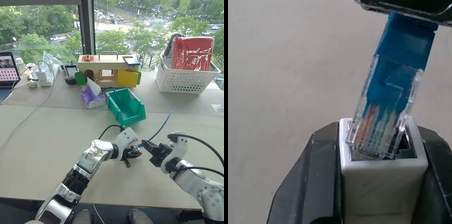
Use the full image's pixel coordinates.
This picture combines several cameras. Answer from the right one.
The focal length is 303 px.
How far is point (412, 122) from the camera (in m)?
0.082
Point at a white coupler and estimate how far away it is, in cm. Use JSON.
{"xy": [380, 187], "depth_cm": 7.2}
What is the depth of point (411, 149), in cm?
7.4
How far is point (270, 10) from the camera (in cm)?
14.3
